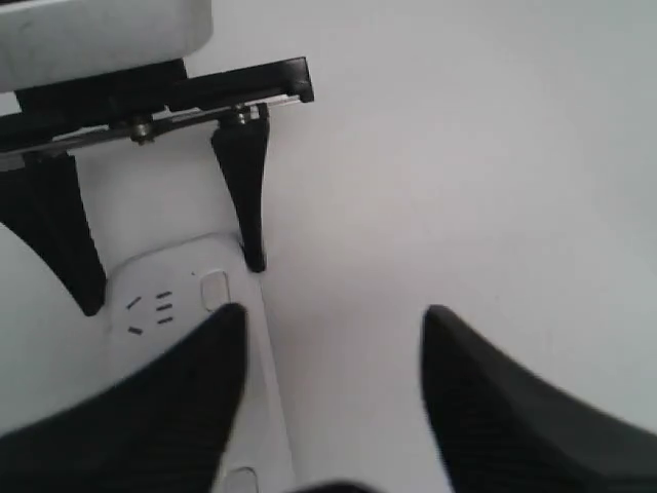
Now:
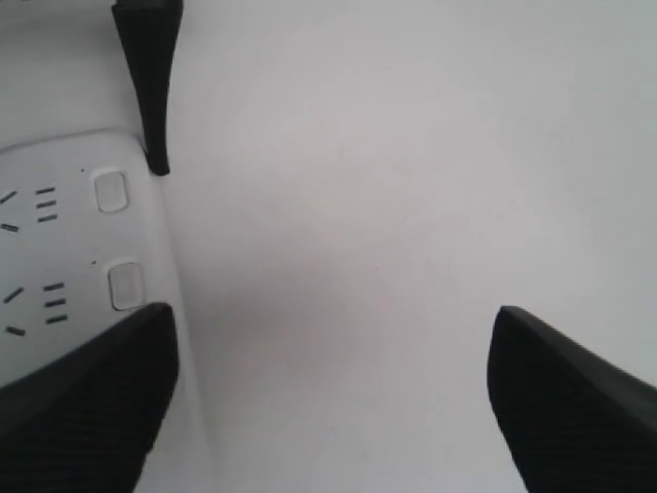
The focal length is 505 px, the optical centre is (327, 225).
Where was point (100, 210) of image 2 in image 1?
[206, 309]
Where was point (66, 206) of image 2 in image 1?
[179, 308]
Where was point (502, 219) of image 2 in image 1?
[605, 295]
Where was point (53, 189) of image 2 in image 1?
[170, 293]
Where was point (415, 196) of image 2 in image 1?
[505, 275]
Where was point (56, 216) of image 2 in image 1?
[172, 318]
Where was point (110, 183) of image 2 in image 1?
[213, 283]
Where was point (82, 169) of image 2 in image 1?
[192, 273]
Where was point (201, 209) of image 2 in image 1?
[295, 299]
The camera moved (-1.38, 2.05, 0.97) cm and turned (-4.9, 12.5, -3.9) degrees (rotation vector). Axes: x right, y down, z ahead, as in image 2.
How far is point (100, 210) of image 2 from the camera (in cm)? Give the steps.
Same point in image 1: (206, 309)
Lens distortion: small
Without the rotation = (206, 309) rotated by (4.9, -12.5, 3.9) degrees = (78, 257)
Parallax in y = 257 - 210 = 47 px
Pixels from centre = 257 - 225 = 32 px
Depth = (focal length * move down - pixels from centre * move ahead) / parallax = (505 * 2.05 - 32 * 0.97) / 47 = (1035.25 - 31.04) / 47 = 1004.21 / 47 = 21.4 cm
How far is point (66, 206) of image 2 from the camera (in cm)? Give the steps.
Same point in image 1: (179, 308)
Lens distortion: small
Without the rotation = (179, 308) rotated by (4.9, -12.5, 3.9) degrees = (47, 255)
Parallax in y = 255 - 206 = 49 px
Pixels from centre = 255 - 225 = 30 px
Depth = (focal length * move down - pixels from centre * move ahead) / parallax = (505 * 2.05 - 30 * 0.97) / 49 = (1035.25 - 29.1) / 49 = 1006.15 / 49 = 20.5 cm
